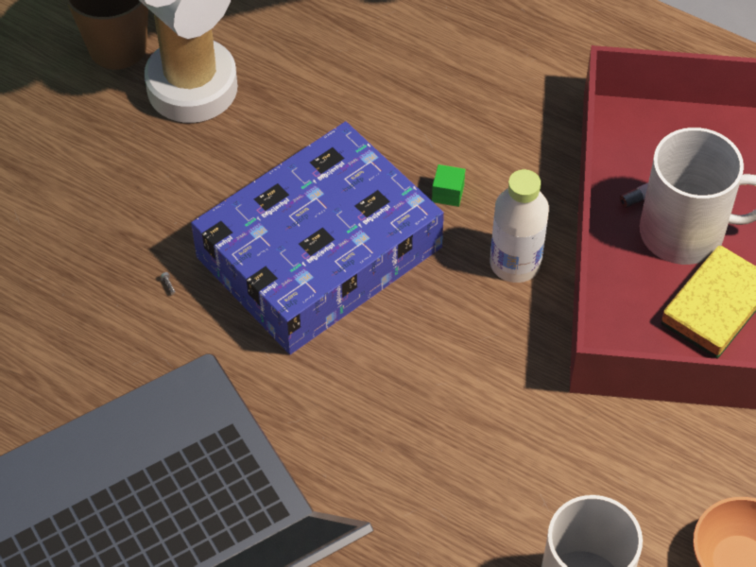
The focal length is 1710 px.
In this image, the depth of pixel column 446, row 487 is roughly 1.60 m.
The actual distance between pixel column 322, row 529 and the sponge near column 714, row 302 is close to 0.48 m.
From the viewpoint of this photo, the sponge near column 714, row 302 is 1.68 m away.
